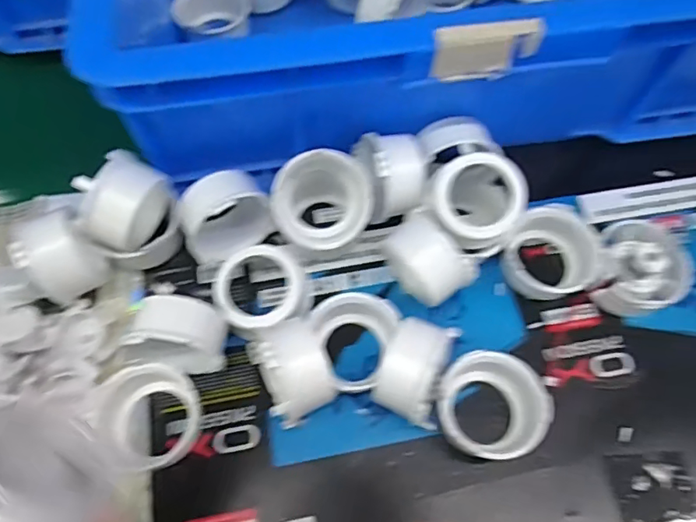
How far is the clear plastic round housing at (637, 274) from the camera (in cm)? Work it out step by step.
Endpoints: (591, 292), (690, 291)
Real size ≈ 5.9 cm
Apparent size = √((690 − 591)² + (292 − 291)²) = 99 px
Focal length ≈ 530 px
Depth = focal length × real size ÷ apparent size = 530 × 5.9 ÷ 99 = 31.6 cm
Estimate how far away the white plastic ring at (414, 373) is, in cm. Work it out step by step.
Endpoints: (425, 321), (402, 416)
Real size ≈ 5.2 cm
Apparent size = √((425 − 402)² + (416 − 321)²) = 98 px
Depth = focal length × real size ÷ apparent size = 530 × 5.2 ÷ 98 = 28.1 cm
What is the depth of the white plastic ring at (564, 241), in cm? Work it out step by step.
Endpoints: (501, 258), (604, 258)
Real size ≈ 6.3 cm
Apparent size = 604 − 501 = 103 px
Depth = focal length × real size ÷ apparent size = 530 × 6.3 ÷ 103 = 32.4 cm
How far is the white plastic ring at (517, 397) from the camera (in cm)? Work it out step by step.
Endpoints: (435, 407), (555, 407)
Real size ≈ 6.4 cm
Apparent size = 555 − 435 = 120 px
Depth = focal length × real size ÷ apparent size = 530 × 6.4 ÷ 120 = 28.3 cm
